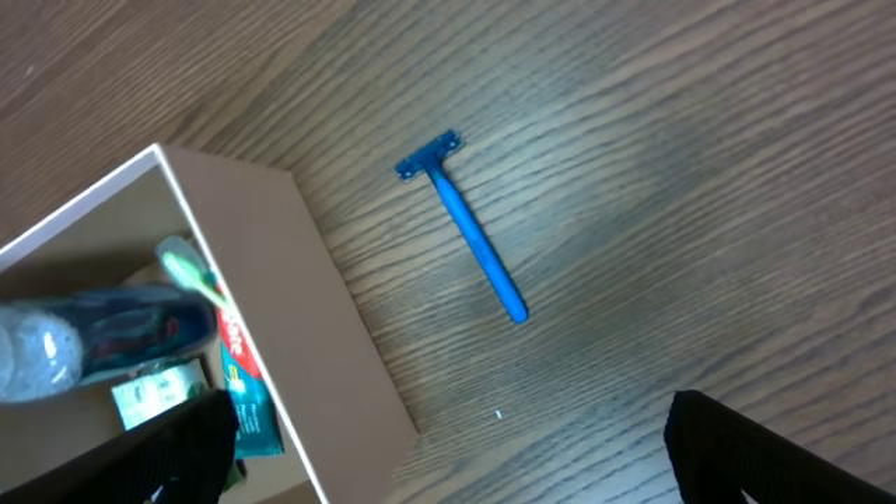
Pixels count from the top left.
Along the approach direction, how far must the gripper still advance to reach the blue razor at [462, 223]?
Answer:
approximately 164 millimetres
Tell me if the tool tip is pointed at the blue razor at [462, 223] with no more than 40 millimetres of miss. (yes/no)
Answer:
yes
